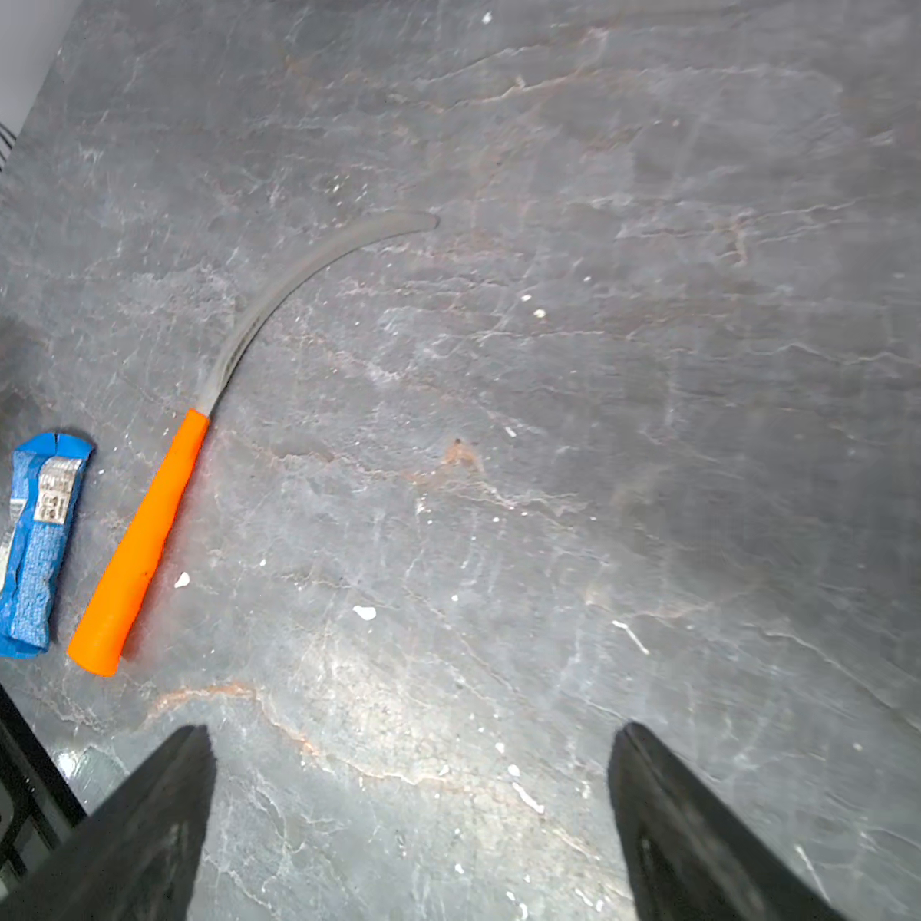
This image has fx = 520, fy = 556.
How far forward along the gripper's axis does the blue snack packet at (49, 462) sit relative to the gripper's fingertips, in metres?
about 0.227 m
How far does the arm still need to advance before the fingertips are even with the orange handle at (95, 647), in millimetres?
about 143 mm
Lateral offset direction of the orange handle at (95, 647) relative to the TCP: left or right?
left
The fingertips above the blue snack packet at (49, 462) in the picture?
no
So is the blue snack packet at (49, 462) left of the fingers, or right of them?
left
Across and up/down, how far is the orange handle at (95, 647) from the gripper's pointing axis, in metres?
left: 0.173 m, then down: 0.121 m
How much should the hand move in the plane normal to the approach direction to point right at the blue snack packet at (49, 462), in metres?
left: 0.232 m, then down: 0.059 m
